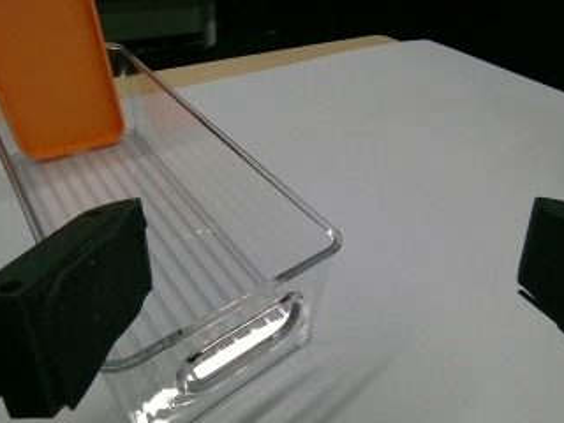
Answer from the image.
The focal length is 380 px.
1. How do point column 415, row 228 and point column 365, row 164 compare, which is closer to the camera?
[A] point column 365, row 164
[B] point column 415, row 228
[B]
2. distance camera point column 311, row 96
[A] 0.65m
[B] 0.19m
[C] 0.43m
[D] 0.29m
[C]
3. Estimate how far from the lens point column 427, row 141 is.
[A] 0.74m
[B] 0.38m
[B]
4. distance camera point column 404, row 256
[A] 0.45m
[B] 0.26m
[B]
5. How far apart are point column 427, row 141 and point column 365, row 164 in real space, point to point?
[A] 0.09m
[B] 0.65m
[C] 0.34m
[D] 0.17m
[A]
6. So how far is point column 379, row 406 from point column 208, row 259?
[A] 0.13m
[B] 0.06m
[A]
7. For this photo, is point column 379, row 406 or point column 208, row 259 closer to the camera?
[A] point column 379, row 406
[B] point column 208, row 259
[A]
